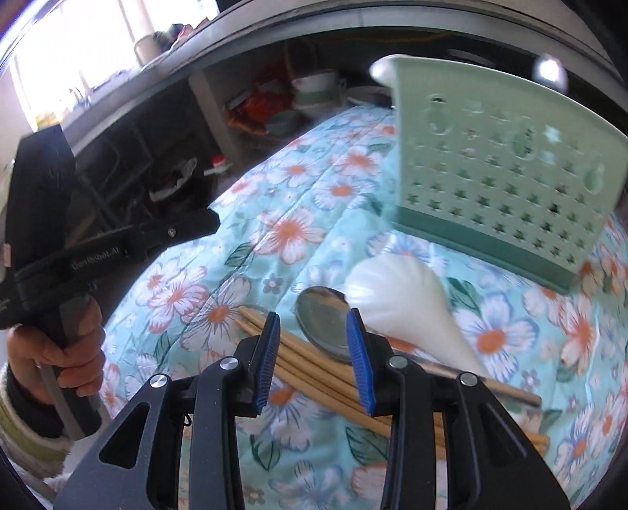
Prompt: What's the range from the camera to the spot at 500,293, in centimeters? Use a full sentence.
Response: From the lens, the spot at 500,293 is about 13.3 cm away.

Prompt: Distance, the green caddy at 506,188 to the spot at 219,392, in centimeters? Use a full sentence.
Response: Measured point to point, the green caddy at 506,188 and the spot at 219,392 are 19.0 cm apart.

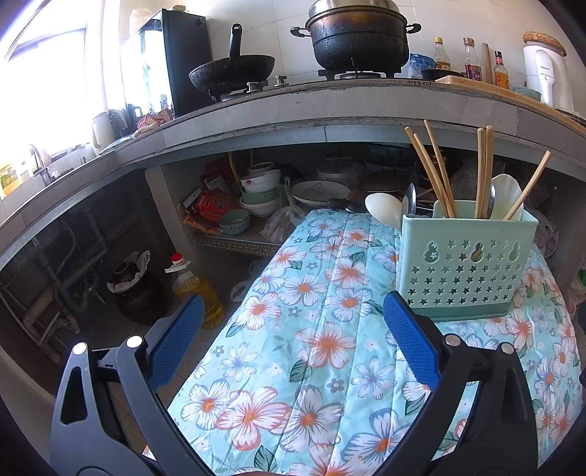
Prompt: What's the range from the camera to the wok at 232,71, in centimeters? Use a full sentence.
Response: From the lens, the wok at 232,71 is about 52.0 cm away.

Prompt: Distance, the wok at 232,71 to the spot at 176,154, in centimeters? Use a full sentence.
Response: Measured point to point, the wok at 232,71 and the spot at 176,154 are 30.0 cm apart.

